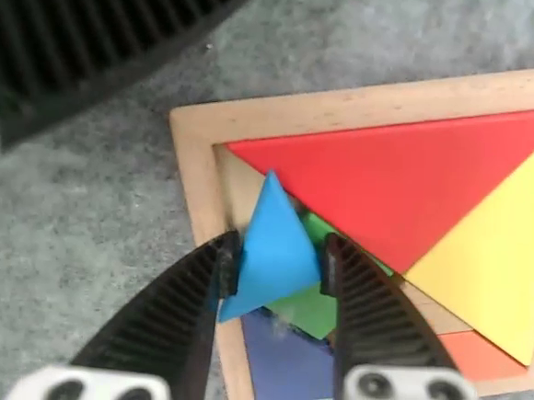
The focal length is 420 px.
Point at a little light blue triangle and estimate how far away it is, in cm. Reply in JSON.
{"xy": [279, 266], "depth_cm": 11.6}
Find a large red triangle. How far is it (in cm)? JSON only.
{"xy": [394, 186], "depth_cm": 12.3}
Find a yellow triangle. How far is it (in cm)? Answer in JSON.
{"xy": [486, 270], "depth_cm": 13.9}
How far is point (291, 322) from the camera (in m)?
0.140
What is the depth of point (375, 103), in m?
0.115
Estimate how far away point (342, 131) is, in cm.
11.6
